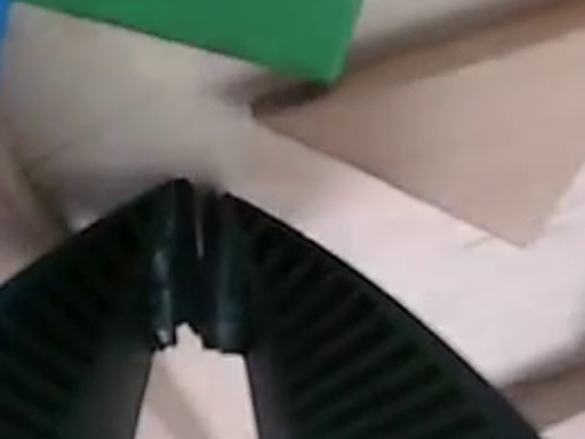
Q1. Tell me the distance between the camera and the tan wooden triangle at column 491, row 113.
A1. 129mm

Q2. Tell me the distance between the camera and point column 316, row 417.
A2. 98mm

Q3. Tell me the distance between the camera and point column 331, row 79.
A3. 122mm

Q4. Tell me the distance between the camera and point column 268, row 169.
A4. 142mm

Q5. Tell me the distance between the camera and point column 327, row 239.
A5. 148mm

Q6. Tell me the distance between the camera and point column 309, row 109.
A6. 128mm

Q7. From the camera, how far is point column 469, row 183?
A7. 134mm

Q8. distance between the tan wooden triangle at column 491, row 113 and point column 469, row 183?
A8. 10mm

